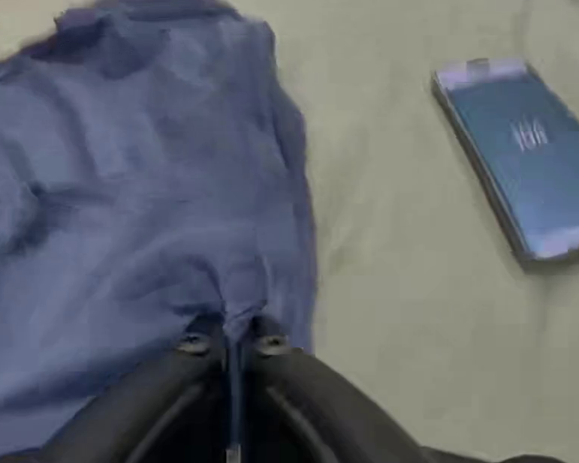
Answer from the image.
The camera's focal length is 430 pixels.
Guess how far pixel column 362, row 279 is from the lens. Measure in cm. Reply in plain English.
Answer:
From where the picture was taken, pixel column 362, row 279 is about 20.0 centimeters away.
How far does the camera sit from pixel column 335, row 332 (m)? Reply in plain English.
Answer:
Pixel column 335, row 332 is at a depth of 0.188 meters.
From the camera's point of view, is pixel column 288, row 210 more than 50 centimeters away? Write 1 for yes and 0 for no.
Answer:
0
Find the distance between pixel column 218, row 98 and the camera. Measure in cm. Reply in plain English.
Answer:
Seen from the camera, pixel column 218, row 98 lies at a depth of 28.2 centimeters.
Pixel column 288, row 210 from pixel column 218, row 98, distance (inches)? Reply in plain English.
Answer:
Pixel column 288, row 210 and pixel column 218, row 98 sit about 4.6 inches from each other.
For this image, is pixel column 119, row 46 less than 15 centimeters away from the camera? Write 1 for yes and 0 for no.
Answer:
0
